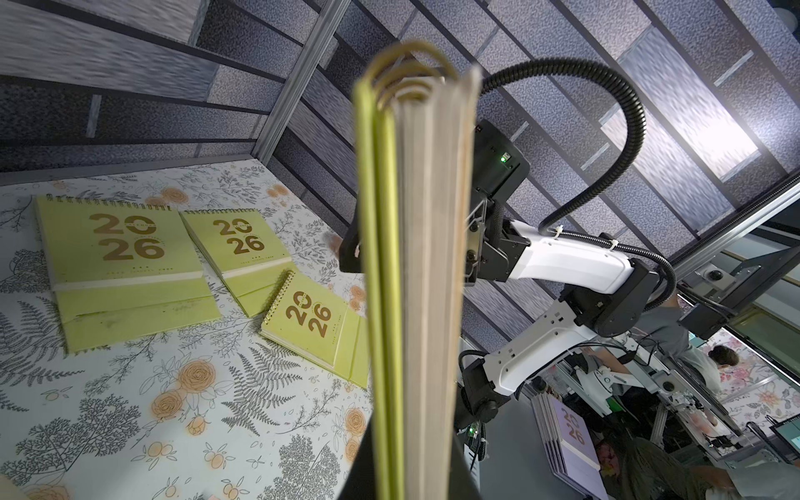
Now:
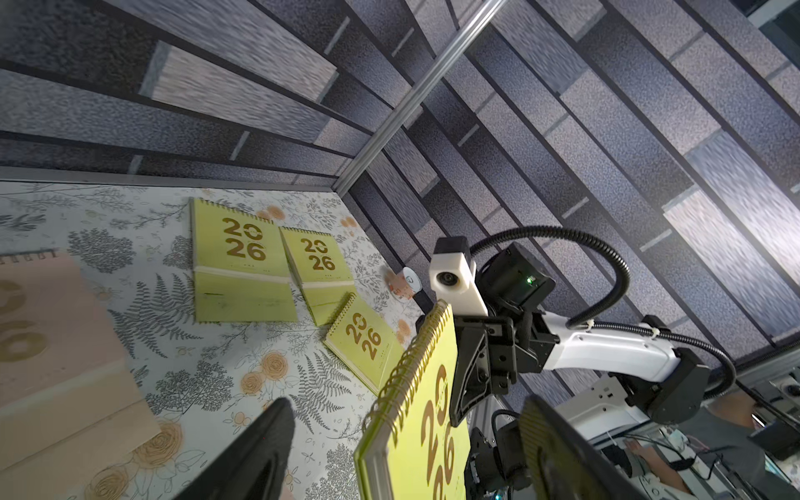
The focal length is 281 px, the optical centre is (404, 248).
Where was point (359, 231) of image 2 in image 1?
[292, 198]
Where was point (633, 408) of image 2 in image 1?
[582, 327]
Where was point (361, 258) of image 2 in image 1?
[298, 229]
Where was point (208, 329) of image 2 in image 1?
[91, 358]
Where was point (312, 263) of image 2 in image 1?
[233, 248]
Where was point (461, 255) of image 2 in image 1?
moved
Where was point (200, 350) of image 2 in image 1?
[81, 387]
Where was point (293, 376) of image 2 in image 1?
[225, 381]
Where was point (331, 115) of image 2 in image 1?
[218, 61]
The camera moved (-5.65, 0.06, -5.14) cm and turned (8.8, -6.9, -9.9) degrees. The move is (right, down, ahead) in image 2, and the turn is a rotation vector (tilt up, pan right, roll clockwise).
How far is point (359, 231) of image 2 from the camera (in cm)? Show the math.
In image 1: (292, 198)
Lens distortion: small
With the camera's turn undone = (292, 198) rotated by (-8.8, 6.9, 9.9) degrees = (337, 228)
Shift in x = 337 - 359 = -22 px
Pixels from centre = 337 - 404 = -67 px
Depth = (focal length × move right - pixels from centre × move ahead) / shift = (281 × (-5.65) - (-67) × (-5.14)) / (-22) = (-1587.65 - 344.38) / (-22) = -1932.03 / (-22) = 87.8 cm
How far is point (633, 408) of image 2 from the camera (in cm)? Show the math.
In image 1: (582, 327)
Lens distortion: small, but non-square pixels can throw off triangulation
Estimated depth ≈ 44.0 cm
